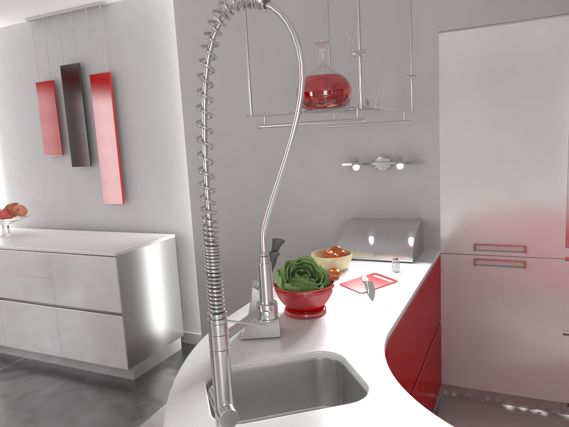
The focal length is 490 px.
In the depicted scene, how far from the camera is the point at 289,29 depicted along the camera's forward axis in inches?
33.1

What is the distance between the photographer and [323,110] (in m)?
1.73

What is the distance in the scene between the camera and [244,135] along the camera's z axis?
10.2 feet

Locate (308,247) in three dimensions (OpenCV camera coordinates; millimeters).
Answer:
(150, 208, 3055)

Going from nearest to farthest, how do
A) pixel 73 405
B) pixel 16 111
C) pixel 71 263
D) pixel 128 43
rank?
1. pixel 73 405
2. pixel 71 263
3. pixel 128 43
4. pixel 16 111

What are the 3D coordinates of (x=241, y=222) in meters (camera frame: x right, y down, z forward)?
(-0.28, 0.06, 3.23)

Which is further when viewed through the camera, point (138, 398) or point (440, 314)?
point (138, 398)

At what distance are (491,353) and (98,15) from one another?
355 centimetres

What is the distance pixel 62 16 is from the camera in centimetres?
387

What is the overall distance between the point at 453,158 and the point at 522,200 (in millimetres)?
401

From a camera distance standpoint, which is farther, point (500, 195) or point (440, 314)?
point (440, 314)

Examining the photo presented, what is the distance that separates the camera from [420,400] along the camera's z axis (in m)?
2.21

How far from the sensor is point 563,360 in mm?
2542

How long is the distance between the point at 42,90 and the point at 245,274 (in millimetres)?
2332

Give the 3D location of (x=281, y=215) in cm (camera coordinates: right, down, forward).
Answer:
(-2, 1, 310)

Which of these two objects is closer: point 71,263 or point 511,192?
point 511,192

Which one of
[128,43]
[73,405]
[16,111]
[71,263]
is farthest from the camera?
[16,111]

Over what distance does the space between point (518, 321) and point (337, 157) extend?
4.34 feet

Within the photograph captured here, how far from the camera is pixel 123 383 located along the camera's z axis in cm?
325

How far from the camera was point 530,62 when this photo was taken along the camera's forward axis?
239cm

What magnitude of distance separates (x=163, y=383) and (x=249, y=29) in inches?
91.1

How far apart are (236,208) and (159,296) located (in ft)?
2.95

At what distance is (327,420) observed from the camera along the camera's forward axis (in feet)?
3.77
